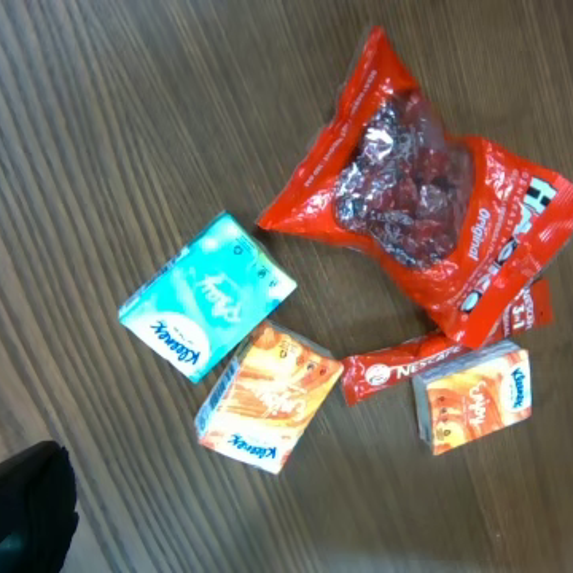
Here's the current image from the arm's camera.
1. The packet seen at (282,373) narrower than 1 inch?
No.
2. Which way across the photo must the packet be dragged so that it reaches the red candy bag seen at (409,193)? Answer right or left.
right
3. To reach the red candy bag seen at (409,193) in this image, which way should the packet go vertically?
up
